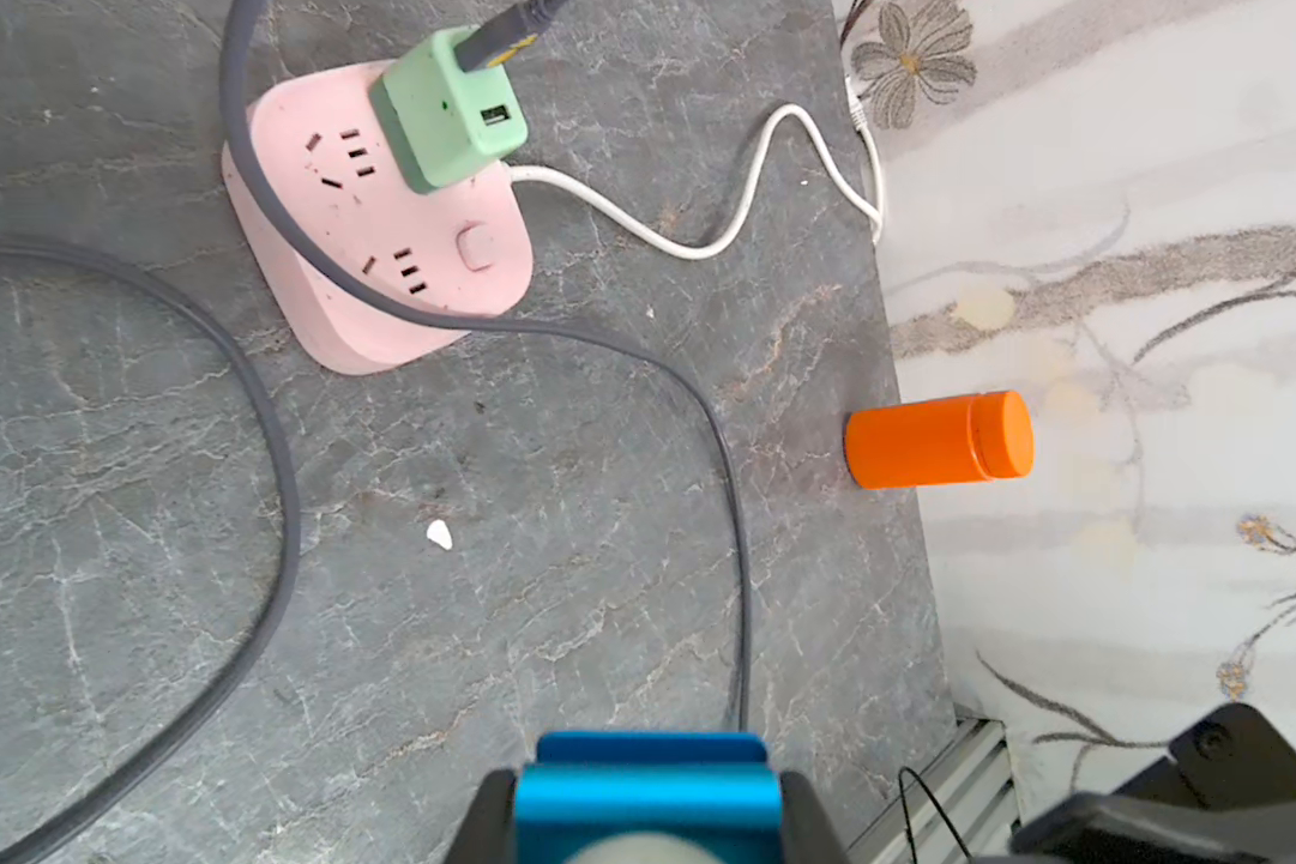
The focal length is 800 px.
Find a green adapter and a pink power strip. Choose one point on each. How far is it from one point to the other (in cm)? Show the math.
Green adapter: at (448, 115), depth ≈ 26.6 cm
Pink power strip: at (441, 251), depth ≈ 30.3 cm
Offset in the image plane ≈ 3.9 cm
Depth offset = 30.3 − 26.6 = 3.7 cm
Distance = √(offset in the image plane² + depth offset²) = √(3.9² + 3.7²) = 5.4 cm
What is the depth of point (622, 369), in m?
0.408
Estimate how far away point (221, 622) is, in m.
0.254
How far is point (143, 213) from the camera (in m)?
0.255
